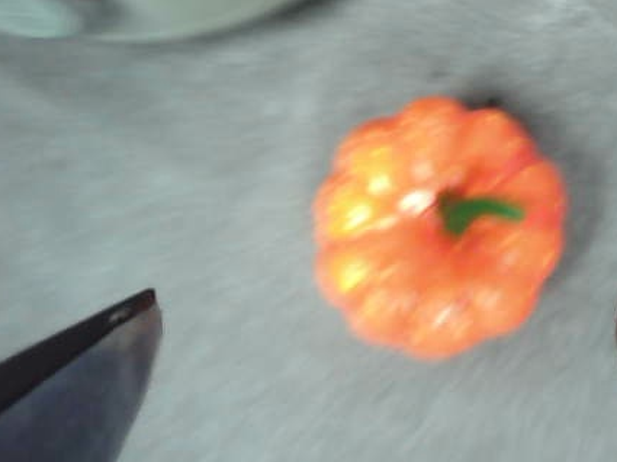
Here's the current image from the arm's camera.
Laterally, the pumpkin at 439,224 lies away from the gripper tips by 1.4 centimetres to the right.
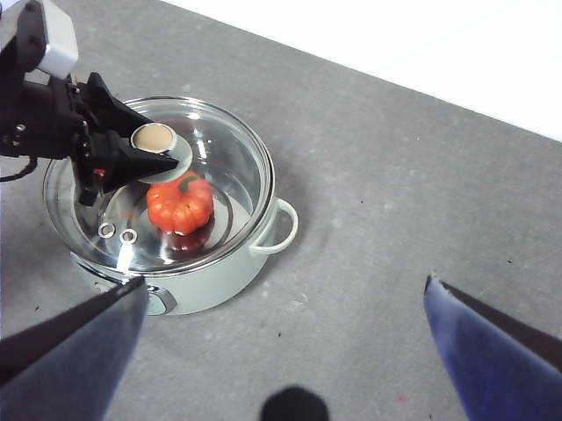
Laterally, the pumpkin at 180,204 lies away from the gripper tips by 12.3 centimetres to the left.
